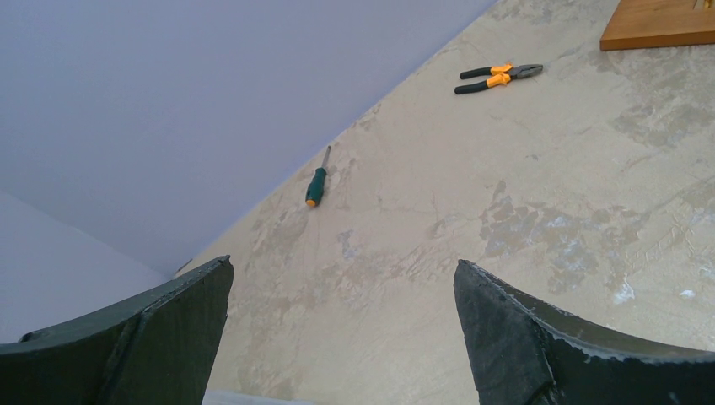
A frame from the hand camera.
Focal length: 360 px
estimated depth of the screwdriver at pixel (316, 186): 26.1 inches
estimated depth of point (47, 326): 19.0 inches
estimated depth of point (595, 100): 19.4 inches
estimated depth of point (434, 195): 21.2 inches
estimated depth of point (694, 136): 15.8 inches
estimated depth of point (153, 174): 26.0 inches
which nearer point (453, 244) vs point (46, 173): point (453, 244)
